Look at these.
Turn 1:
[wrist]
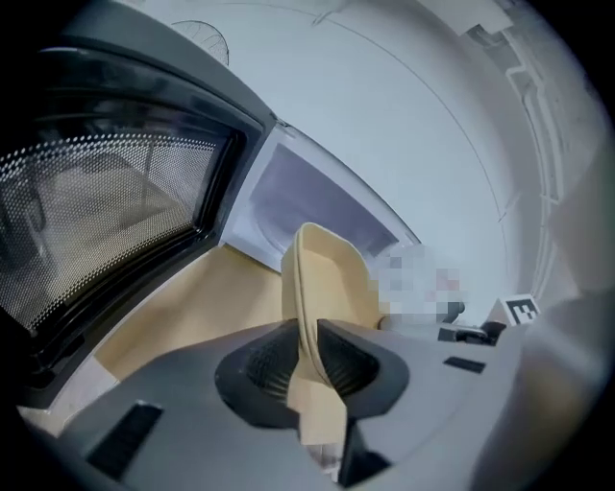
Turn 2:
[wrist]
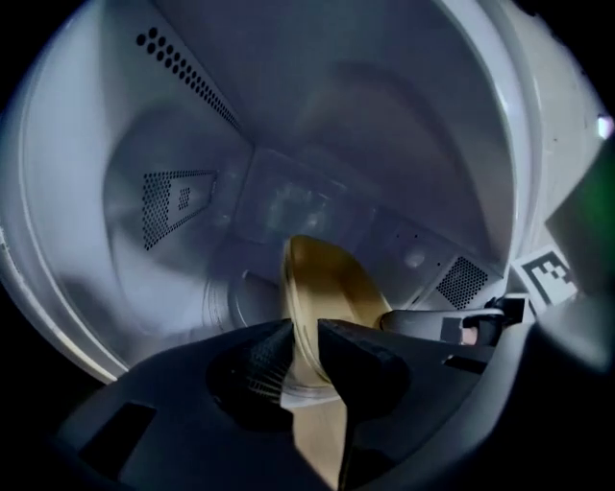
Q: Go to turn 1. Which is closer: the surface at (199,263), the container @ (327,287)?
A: Looks like the container @ (327,287).
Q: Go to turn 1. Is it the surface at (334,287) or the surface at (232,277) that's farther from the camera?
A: the surface at (232,277)
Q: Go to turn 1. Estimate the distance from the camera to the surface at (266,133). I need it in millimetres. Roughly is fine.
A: Estimated at 166 mm.
